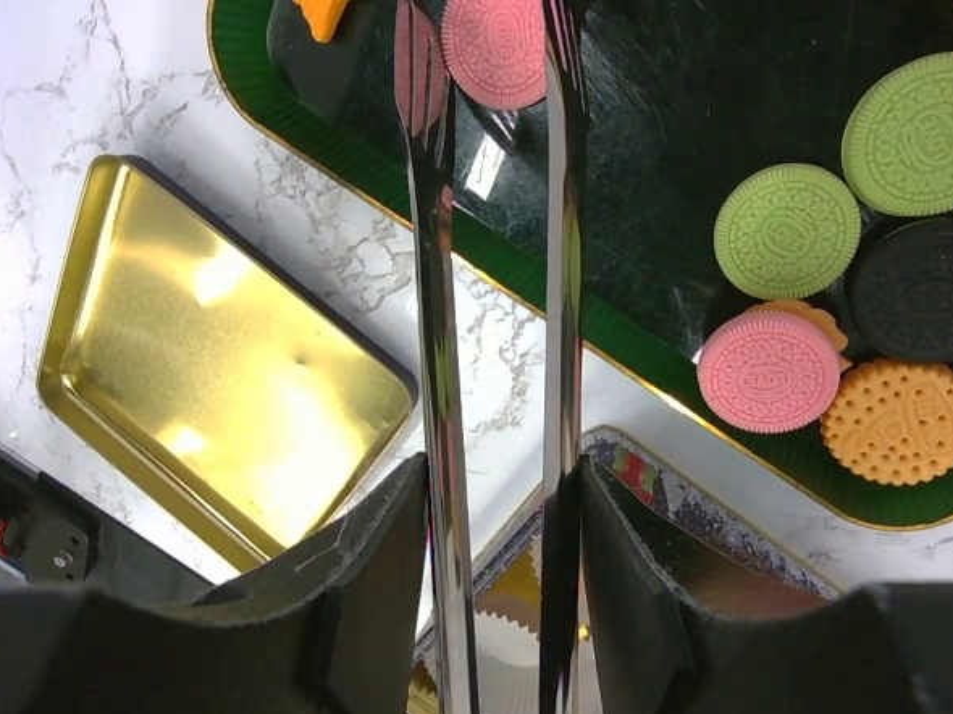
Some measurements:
Is the horizontal gap from the pink round cookie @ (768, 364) to the right edge bigger than half the image width? Return JSON.
Answer:
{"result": "no"}
If a crop mistakenly cut the pink round cookie out of the photo, which half was kept, right or left? Return JSON.
Answer:
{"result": "left"}
